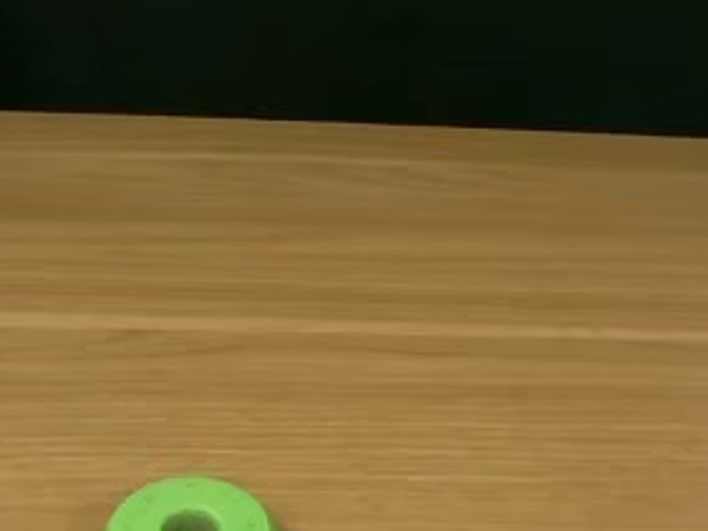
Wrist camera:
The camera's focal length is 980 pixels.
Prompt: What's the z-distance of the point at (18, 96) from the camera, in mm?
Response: 680 millimeters or so.

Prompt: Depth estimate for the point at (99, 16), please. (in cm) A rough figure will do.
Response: It's roughly 66 centimeters from the lens.

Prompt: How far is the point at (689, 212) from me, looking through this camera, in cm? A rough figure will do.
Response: Maybe 55 centimeters.

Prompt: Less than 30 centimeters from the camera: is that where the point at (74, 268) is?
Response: no

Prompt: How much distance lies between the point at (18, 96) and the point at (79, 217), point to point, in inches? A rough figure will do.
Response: Just about 9 inches.

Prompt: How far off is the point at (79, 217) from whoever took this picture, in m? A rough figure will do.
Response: Somewhere near 0.48 meters.

